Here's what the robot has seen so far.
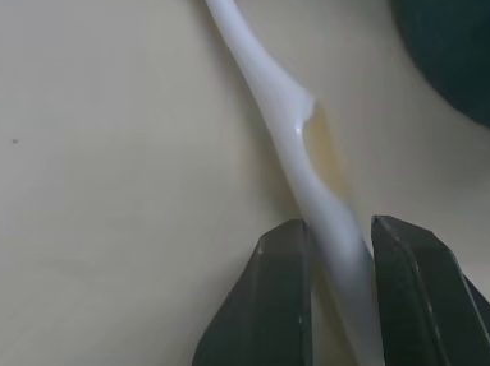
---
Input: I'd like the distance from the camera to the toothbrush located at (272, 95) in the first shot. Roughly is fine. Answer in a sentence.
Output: The depth of the toothbrush located at (272, 95) in the first shot is 10 cm.
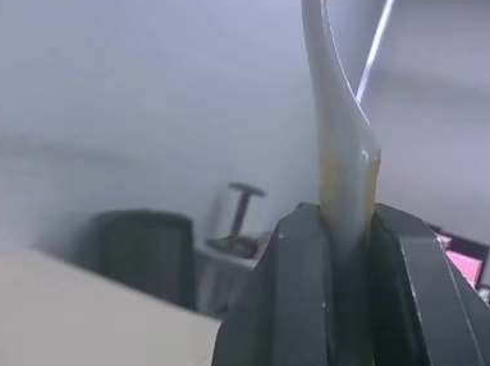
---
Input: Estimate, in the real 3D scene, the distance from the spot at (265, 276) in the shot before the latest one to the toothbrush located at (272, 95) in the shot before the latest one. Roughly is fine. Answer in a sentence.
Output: Measured point to point, the spot at (265, 276) in the shot before the latest one and the toothbrush located at (272, 95) in the shot before the latest one are 5 cm apart.
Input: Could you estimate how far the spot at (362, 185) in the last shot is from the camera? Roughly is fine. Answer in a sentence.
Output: From where the picture was taken, the spot at (362, 185) in the last shot is about 9 cm away.
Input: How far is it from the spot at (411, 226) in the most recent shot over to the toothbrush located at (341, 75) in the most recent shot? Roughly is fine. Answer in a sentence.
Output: From the spot at (411, 226) in the most recent shot to the toothbrush located at (341, 75) in the most recent shot it is 4 cm.
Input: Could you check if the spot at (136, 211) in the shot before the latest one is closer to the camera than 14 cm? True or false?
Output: true
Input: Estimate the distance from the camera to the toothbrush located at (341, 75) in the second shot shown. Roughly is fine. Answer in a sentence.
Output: The camera sees the toothbrush located at (341, 75) in the second shot shown at a depth of 10 cm.
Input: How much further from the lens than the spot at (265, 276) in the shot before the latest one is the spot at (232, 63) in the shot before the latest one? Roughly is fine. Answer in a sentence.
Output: Compared with the spot at (265, 276) in the shot before the latest one, the spot at (232, 63) in the shot before the latest one is farther from the lens by 4 cm.
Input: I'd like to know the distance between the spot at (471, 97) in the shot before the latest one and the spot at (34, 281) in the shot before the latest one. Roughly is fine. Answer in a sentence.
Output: The estimated distance from the spot at (34, 281) in the shot before the latest one to the spot at (471, 97) in the shot before the latest one is 11 cm.
